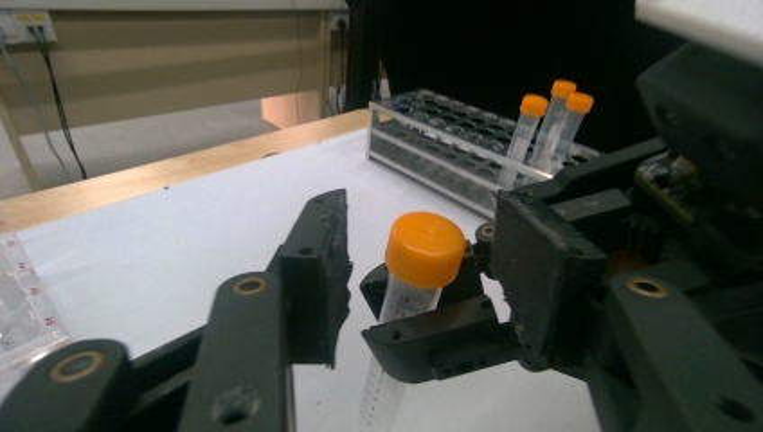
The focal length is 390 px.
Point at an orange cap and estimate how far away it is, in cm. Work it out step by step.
Position in the image: (427, 242)
Edges: (412, 285), (436, 215)
Span in the image = sqrt((436 - 412)**2 + (285 - 215)**2) = 74 px
Physical span ~ 2.1 cm
Depth = focal length * physical span / span in the image = 390 * 2.1 / 74 = 11.1 cm
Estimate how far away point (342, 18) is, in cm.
172.5
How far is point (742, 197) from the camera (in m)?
0.103
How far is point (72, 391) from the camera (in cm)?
4.9
